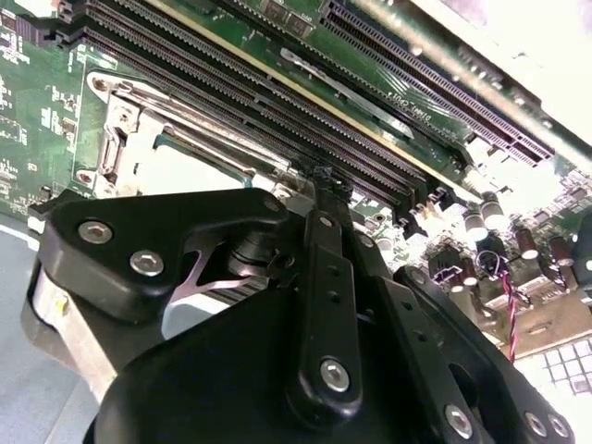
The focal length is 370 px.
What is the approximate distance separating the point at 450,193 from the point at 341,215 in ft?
0.133

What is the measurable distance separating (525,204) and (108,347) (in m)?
0.156

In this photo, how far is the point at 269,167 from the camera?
0.497ft

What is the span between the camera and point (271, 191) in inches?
6.10

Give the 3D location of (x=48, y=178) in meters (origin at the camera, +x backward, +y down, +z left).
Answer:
(-0.180, -0.020, 0.122)

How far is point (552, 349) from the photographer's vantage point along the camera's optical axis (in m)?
0.157

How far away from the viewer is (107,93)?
0.449 ft

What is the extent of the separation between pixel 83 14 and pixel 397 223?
0.131 meters

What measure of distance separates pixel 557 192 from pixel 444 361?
106mm

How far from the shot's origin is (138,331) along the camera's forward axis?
0.070 meters

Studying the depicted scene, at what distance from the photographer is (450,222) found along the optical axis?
163 millimetres

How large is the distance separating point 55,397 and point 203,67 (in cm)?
16.7

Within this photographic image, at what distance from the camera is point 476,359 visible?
9.1 centimetres

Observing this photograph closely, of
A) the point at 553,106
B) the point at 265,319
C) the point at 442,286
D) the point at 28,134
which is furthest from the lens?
the point at 442,286

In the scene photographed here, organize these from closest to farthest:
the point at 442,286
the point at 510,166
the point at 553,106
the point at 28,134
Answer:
1. the point at 553,106
2. the point at 510,166
3. the point at 28,134
4. the point at 442,286

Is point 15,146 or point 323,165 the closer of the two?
point 323,165

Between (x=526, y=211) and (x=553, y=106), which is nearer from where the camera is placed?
(x=553, y=106)

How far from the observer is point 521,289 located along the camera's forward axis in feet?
0.538

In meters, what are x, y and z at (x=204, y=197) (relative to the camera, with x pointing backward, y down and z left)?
(-0.102, -0.006, 0.025)

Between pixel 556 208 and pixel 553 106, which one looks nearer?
pixel 553 106

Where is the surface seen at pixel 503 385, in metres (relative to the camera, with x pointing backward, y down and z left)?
(-0.082, 0.038, -0.048)

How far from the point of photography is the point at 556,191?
14.3cm

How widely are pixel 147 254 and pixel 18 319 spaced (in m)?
0.162
